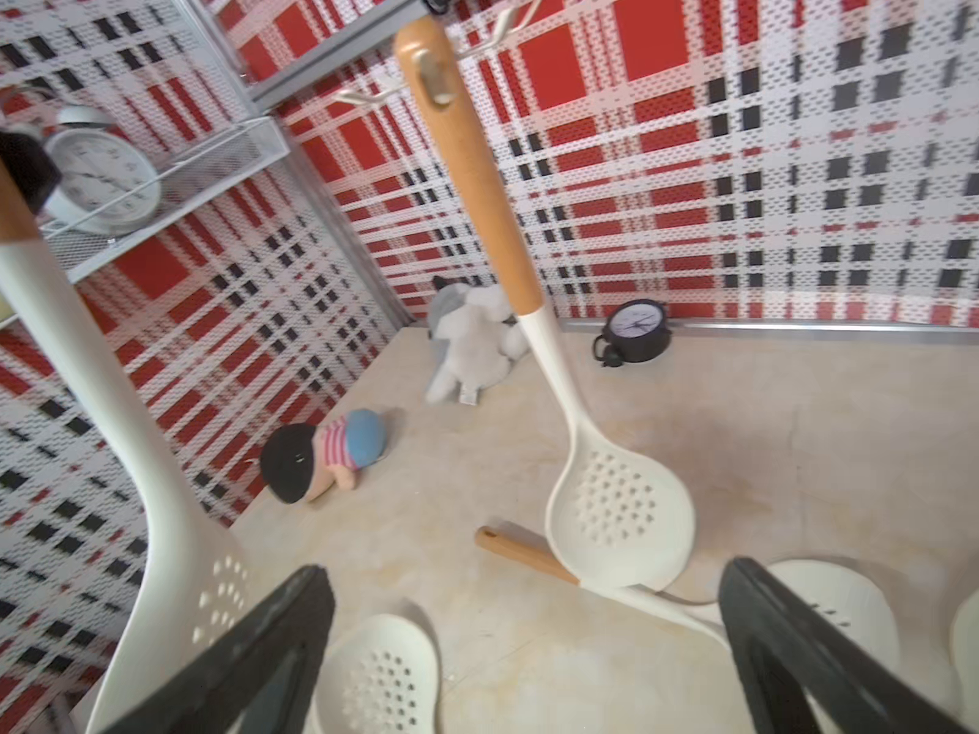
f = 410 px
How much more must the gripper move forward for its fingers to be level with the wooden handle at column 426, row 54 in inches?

4.8

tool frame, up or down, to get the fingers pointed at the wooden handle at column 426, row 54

up

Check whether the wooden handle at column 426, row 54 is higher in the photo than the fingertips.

yes

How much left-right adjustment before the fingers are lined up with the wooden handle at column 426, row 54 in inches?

1.5 left

